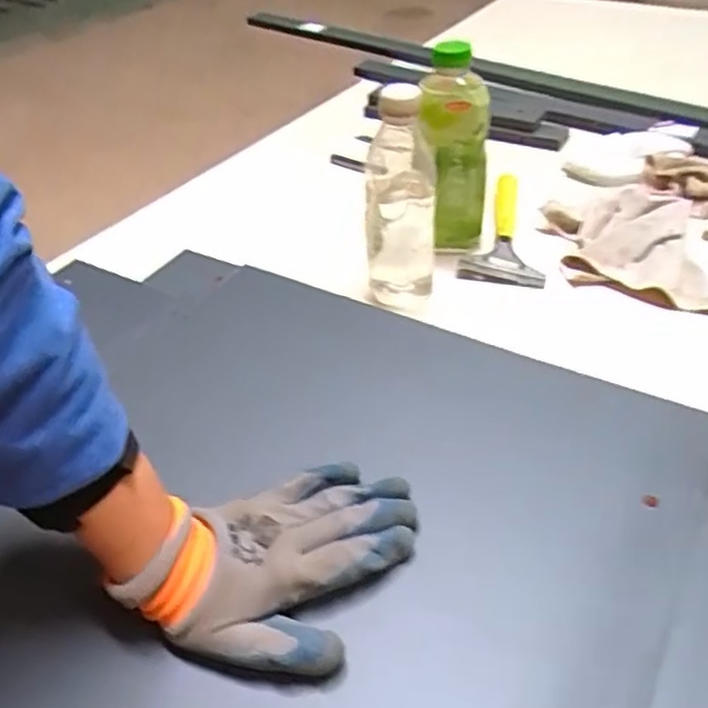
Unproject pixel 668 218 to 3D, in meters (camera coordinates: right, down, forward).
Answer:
(0.349, -0.150, 0.733)

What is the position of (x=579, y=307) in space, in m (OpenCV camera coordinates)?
(0.251, -0.052, 0.734)

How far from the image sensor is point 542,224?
825 mm

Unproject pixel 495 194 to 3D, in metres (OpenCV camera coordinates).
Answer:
(0.184, -0.207, 0.858)

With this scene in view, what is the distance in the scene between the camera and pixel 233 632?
365 mm

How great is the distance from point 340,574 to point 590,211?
0.60m

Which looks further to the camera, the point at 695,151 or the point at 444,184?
the point at 695,151

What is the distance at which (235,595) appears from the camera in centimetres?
37.7

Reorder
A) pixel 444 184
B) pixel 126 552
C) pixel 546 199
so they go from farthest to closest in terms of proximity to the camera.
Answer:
pixel 546 199 → pixel 444 184 → pixel 126 552

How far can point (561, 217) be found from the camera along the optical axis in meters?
0.81

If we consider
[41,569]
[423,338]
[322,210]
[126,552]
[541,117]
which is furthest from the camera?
[322,210]

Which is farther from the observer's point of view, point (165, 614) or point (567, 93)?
point (567, 93)

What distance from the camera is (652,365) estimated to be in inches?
27.97

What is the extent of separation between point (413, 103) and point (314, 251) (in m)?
0.68

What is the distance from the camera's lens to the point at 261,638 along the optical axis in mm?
362

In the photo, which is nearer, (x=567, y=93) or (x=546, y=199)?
(x=546, y=199)

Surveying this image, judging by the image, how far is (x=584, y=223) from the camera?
0.79 meters

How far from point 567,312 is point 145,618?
53.4cm

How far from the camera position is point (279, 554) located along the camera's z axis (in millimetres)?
394

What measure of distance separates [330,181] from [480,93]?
16.15 inches

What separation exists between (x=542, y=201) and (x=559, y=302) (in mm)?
177

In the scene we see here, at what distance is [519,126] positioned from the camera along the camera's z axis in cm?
100.4
